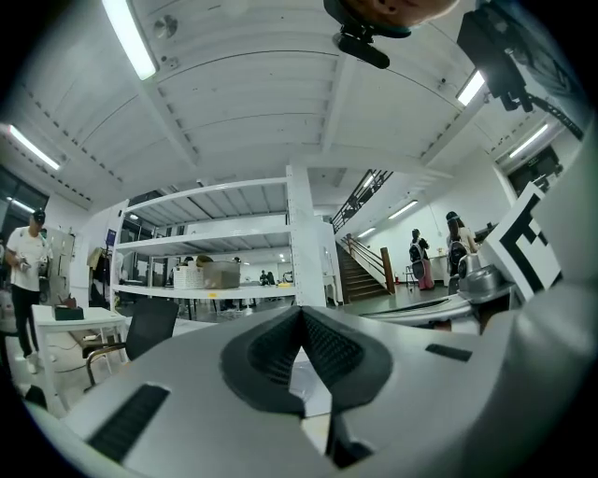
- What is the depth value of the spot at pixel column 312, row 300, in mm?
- It's roughly 1258 mm from the lens.
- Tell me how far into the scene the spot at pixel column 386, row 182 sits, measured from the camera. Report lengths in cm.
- Depth: 286.9 cm.
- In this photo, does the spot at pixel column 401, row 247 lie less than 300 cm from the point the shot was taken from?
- no
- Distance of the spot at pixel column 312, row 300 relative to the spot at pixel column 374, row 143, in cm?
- ~235.8 cm
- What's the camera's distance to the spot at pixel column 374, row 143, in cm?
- Roughly 177.8 cm from the viewpoint.
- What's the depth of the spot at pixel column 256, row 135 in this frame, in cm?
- The depth is 158.2 cm.
